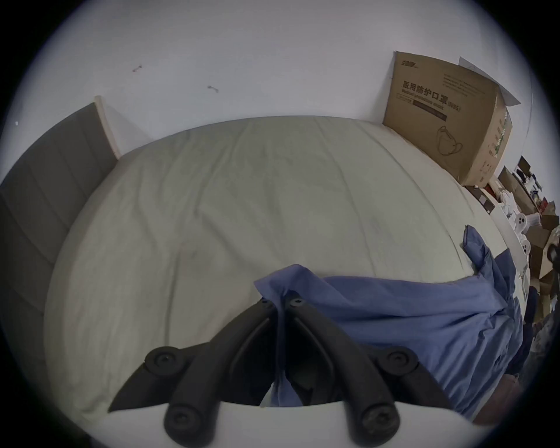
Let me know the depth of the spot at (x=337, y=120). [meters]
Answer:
0.665 meters
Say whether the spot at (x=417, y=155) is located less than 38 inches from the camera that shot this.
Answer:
yes
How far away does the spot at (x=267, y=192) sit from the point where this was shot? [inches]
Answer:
11.4 inches
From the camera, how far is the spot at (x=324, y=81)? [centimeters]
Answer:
56.6 centimeters
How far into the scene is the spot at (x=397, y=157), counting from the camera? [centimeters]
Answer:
43.0 centimeters
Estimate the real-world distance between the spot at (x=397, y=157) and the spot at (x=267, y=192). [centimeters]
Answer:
46.2 centimeters
